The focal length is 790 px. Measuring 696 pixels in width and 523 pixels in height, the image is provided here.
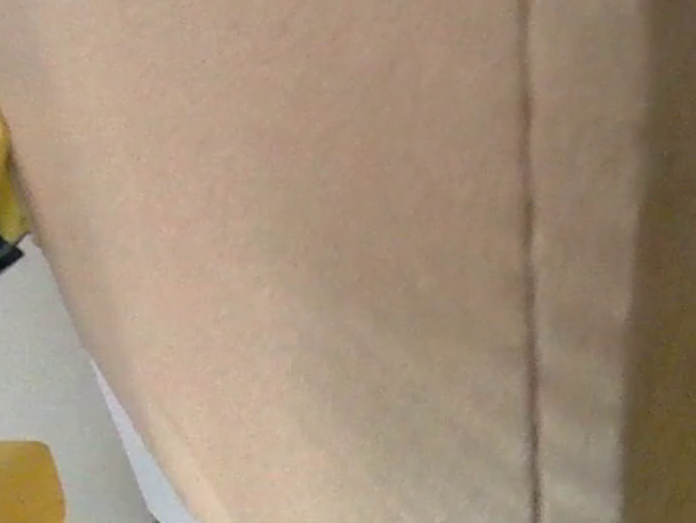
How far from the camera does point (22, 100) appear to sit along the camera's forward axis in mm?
237

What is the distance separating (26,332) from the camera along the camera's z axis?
776 millimetres

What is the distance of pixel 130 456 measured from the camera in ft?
2.471

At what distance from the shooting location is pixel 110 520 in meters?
0.812

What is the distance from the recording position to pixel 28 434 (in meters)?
0.778

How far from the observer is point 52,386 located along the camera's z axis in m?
0.786

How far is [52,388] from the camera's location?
0.786 meters

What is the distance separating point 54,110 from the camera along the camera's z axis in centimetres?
20.3
